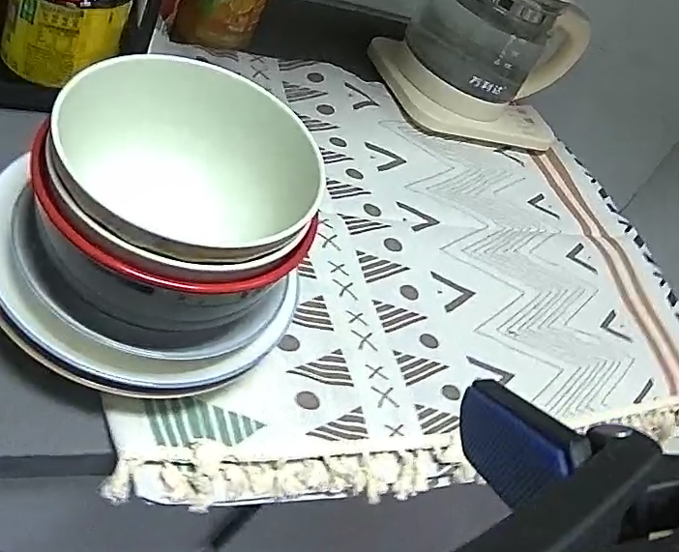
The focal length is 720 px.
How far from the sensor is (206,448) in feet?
1.258

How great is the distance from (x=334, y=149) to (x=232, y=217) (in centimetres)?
25.9

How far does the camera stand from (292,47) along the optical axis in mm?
736

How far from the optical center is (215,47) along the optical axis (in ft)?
2.207

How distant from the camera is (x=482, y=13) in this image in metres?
0.680

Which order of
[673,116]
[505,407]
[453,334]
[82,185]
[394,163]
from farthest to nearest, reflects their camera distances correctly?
[673,116]
[394,163]
[453,334]
[82,185]
[505,407]

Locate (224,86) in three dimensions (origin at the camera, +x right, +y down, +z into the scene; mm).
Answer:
(-67, -112, 414)

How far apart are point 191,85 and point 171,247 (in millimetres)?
132

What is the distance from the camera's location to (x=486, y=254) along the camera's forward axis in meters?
0.637

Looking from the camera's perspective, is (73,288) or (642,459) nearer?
(642,459)

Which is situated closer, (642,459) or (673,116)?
(642,459)

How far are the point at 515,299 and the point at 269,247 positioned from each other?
12.95 inches

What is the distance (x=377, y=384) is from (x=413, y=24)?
0.435 m

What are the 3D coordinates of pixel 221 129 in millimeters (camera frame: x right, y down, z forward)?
(-69, -87, 418)

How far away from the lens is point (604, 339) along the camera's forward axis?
0.637 m

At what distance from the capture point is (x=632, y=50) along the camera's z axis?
103.9 cm

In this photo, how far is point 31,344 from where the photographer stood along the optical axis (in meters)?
0.346

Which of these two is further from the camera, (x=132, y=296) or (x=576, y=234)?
(x=576, y=234)

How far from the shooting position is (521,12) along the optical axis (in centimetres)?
67.3

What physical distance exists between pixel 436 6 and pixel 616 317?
1.191 ft

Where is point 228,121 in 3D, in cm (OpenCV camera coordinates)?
(-6.5, -9.1, 41.7)

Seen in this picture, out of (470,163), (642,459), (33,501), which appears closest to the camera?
(642,459)
